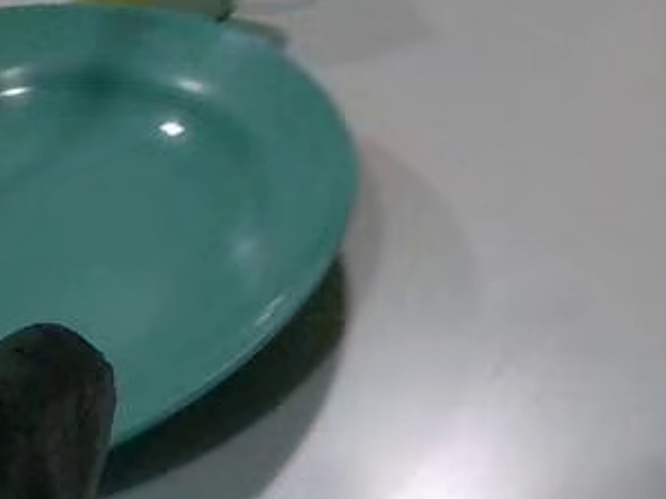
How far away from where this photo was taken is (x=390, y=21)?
1.280 ft

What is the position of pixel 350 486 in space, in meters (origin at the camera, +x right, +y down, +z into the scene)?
(0.004, 0.056, 0.211)

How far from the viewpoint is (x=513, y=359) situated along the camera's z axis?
0.239 metres

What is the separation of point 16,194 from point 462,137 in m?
0.150

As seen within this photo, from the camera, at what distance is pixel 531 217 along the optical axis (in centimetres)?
28.5

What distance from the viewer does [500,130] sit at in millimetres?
323

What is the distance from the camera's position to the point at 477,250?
0.898 ft

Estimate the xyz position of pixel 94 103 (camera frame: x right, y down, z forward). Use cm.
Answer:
(-8.3, -5.0, 32.0)

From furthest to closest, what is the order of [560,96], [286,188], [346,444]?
[560,96] → [286,188] → [346,444]

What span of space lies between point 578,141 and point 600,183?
0.97 inches

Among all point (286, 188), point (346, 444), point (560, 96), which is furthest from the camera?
point (560, 96)

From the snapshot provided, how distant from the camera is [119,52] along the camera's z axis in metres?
0.324

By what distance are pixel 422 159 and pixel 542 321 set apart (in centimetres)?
8.4

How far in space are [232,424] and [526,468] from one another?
0.072 metres

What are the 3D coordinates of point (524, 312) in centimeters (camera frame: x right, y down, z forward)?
(5.3, 1.8, 25.2)

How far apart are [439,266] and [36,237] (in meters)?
0.121

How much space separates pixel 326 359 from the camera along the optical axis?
9.50 inches

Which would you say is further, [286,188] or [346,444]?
[286,188]

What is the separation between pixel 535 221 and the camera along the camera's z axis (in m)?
0.283

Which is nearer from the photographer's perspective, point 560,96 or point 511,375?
point 511,375

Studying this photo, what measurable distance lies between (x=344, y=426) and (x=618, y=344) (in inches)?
3.07

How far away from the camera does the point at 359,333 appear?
0.249 meters

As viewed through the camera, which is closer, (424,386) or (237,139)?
(424,386)
